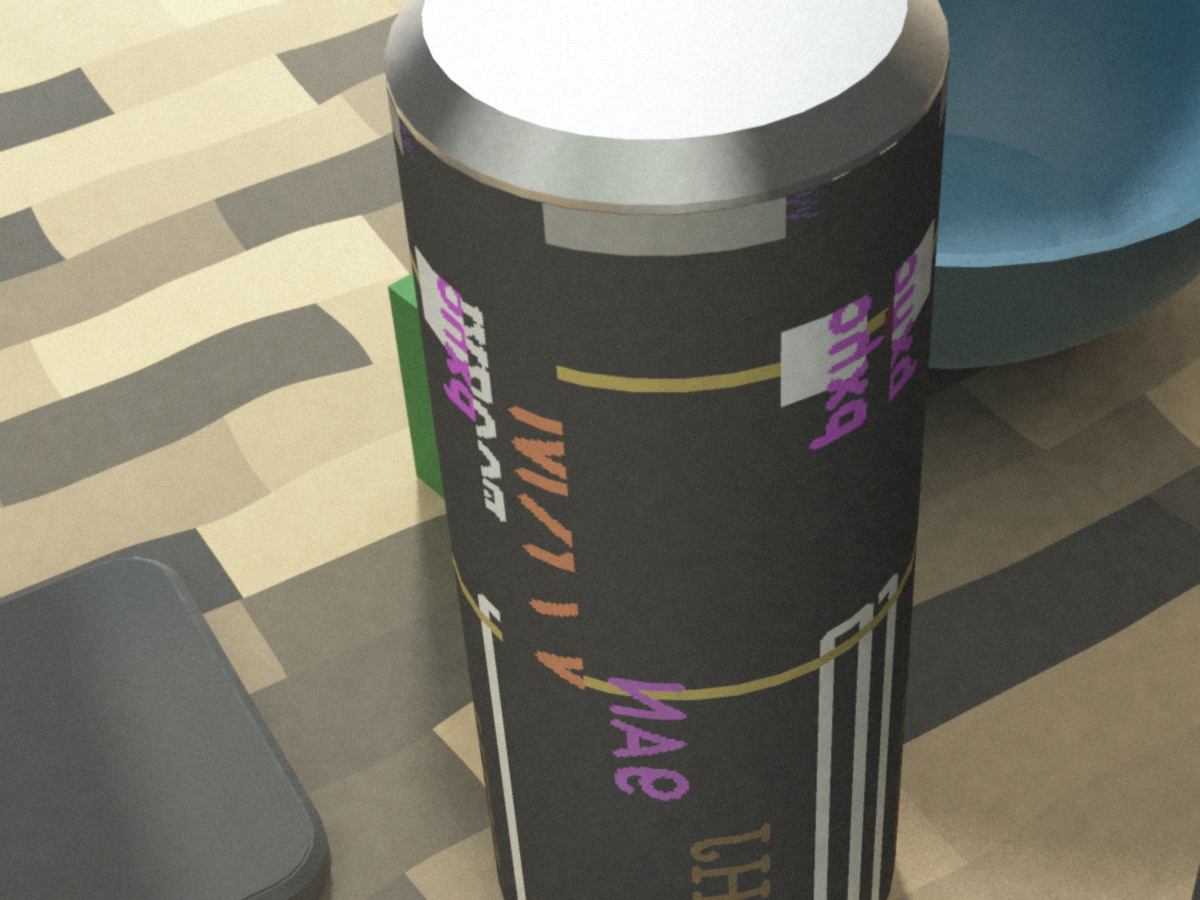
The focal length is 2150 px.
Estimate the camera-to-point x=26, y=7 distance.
Approx. 466 millimetres
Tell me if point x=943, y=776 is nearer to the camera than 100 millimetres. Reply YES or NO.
NO
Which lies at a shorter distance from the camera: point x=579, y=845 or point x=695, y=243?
Point x=695, y=243
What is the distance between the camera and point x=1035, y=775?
Approx. 300 millimetres
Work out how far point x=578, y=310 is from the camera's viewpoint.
Approx. 193 millimetres
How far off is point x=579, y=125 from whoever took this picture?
Approx. 186 millimetres
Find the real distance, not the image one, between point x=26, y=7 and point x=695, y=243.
Approx. 319 millimetres
